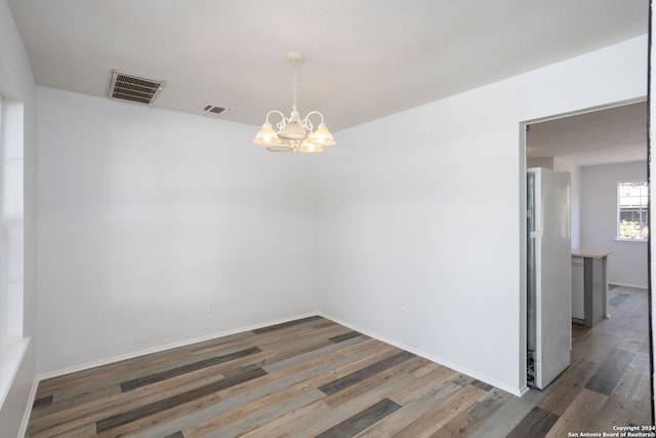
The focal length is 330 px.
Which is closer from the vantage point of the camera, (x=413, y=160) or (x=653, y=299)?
(x=653, y=299)

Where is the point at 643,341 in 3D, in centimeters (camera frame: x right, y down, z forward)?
(371, 143, 386)

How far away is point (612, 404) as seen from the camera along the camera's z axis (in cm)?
255

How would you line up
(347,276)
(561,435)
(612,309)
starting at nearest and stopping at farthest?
1. (561,435)
2. (347,276)
3. (612,309)

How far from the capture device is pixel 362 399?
2.66 meters

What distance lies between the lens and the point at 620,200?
23.6ft

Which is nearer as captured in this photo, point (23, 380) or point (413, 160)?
point (23, 380)

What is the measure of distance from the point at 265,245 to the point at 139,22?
114 inches

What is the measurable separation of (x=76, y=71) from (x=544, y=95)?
377 cm

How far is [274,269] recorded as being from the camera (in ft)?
14.7

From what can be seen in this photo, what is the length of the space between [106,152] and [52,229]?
2.86 feet

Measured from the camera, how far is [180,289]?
12.3 ft

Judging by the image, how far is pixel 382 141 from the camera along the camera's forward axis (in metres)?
3.93

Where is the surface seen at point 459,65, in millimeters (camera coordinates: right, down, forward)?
(1023, -1194, 2547)

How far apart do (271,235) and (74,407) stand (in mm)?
2574

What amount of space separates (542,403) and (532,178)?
5.99 ft

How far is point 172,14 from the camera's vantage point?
1.92 m

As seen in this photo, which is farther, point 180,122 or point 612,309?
point 612,309

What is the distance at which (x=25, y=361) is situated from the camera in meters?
2.25

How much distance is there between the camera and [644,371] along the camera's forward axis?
3.07 metres

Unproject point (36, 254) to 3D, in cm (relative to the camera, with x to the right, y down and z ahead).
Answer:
(-260, 32, 292)

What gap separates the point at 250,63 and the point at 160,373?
114 inches

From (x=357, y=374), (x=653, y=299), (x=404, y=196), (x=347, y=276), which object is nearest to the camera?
(x=653, y=299)
